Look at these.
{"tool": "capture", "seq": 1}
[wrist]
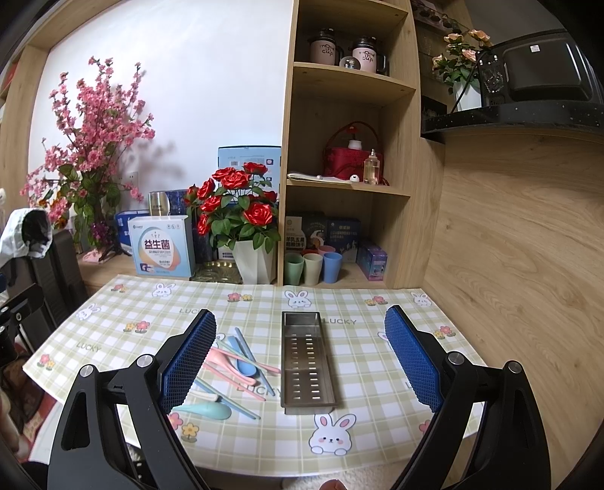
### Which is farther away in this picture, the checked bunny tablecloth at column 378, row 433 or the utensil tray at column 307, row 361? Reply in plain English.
Between the checked bunny tablecloth at column 378, row 433 and the utensil tray at column 307, row 361, the greater distance from the camera belongs to the utensil tray.

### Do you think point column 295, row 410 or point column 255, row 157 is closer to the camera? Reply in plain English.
Of point column 295, row 410 and point column 255, row 157, the camera is closer to point column 295, row 410.

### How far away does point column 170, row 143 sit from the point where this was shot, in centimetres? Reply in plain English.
The distance between the lens and point column 170, row 143 is 93.0 cm.

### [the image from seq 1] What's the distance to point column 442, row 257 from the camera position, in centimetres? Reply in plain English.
The distance between the lens and point column 442, row 257 is 68.9 cm.

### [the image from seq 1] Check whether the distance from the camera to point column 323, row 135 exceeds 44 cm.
Yes

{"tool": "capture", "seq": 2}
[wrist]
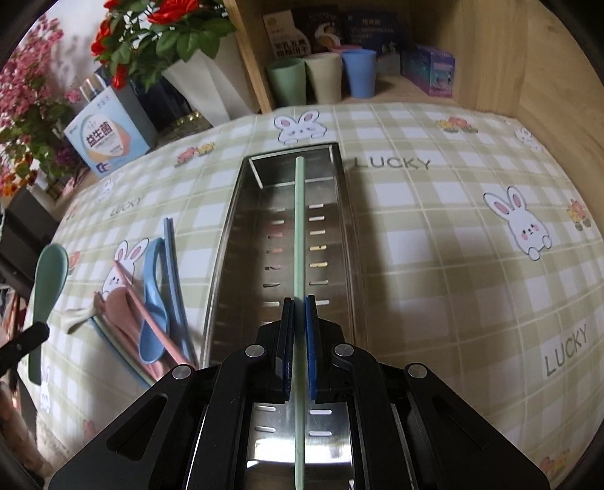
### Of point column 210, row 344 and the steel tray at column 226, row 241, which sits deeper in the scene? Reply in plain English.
Measured from the camera, the farther of point column 210, row 344 and the steel tray at column 226, row 241 is the steel tray at column 226, row 241.

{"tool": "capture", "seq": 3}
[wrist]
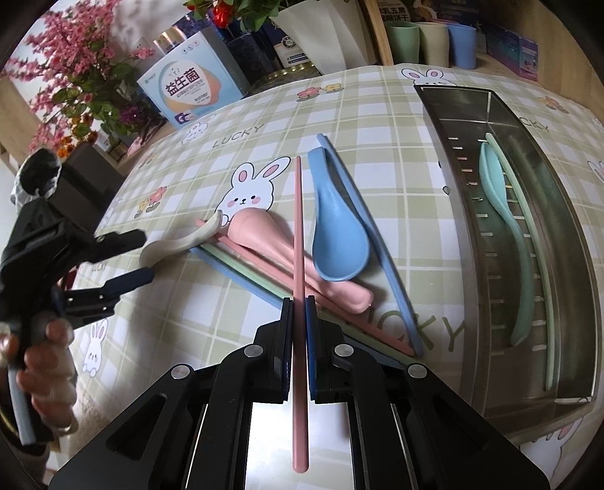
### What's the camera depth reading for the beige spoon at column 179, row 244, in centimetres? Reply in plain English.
The beige spoon at column 179, row 244 sits 20.7 cm from the camera.

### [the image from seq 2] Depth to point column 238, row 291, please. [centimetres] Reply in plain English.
The range from the camera to point column 238, row 291 is 16.7 cm.

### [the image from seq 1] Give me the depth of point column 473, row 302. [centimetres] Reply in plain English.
Measured from the camera, point column 473, row 302 is 51.5 cm away.

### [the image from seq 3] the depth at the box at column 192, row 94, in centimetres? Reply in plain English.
From the look of it, the box at column 192, row 94 is 48.4 cm from the camera.

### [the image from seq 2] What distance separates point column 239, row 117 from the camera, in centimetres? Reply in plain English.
The depth of point column 239, row 117 is 39.7 cm.

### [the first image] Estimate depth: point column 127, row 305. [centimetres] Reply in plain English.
Looking through the camera, point column 127, row 305 is about 57.8 cm away.

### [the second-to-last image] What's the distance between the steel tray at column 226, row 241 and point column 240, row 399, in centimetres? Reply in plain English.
The direct distance between the steel tray at column 226, row 241 and point column 240, row 399 works out to 12.6 cm.

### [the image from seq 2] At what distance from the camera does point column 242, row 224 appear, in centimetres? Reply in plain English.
Point column 242, row 224 lies at roughly 19.3 cm from the camera.

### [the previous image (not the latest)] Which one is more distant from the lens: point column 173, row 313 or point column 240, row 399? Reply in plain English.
Depth comparison of point column 173, row 313 and point column 240, row 399: the farther is point column 173, row 313.

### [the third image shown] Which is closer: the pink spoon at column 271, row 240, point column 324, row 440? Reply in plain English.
In the comparison between the pink spoon at column 271, row 240 and point column 324, row 440, the closer to the camera is point column 324, row 440.

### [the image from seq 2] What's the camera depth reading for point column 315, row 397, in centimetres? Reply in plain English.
The photo places point column 315, row 397 at a depth of 6.6 cm.

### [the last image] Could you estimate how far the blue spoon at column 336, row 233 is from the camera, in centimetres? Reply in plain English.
From where the picture was taken, the blue spoon at column 336, row 233 is about 15.3 cm away.

